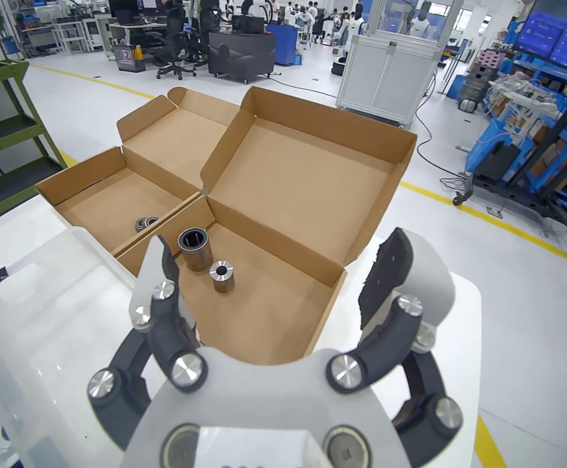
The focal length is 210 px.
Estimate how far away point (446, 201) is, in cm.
155.9
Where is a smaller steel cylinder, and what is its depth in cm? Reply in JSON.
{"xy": [221, 274], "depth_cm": 36.9}
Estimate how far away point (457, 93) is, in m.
3.470
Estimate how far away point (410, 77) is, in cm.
200.8
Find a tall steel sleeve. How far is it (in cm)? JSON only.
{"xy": [194, 247], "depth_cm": 35.2}
